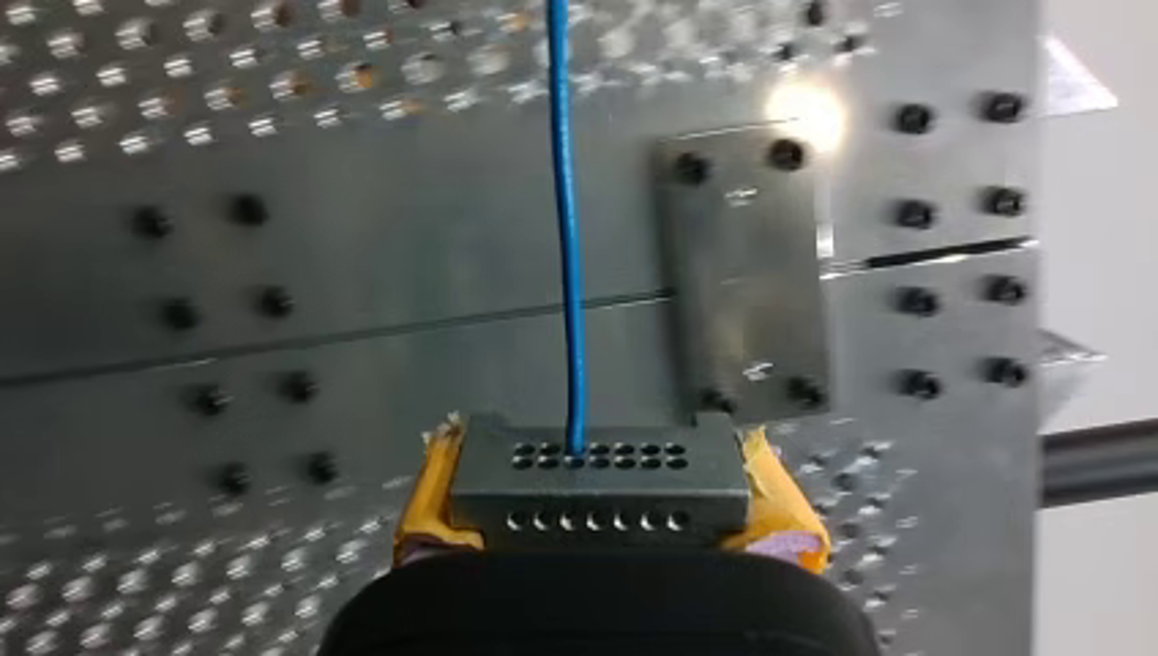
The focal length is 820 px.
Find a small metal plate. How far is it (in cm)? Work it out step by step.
Location: (738, 184)
Edge pixels: (677, 280), (819, 269)
Size in the image = √((819 - 677)² + (280 - 269)²) = 142 px
Physical size ≈ 4.6 cm
Depth = focal length · physical size / size in the image = 820 · 4.6 / 142 = 26.6 cm
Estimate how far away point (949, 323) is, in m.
0.282
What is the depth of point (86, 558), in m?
0.293
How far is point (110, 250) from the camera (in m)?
0.261
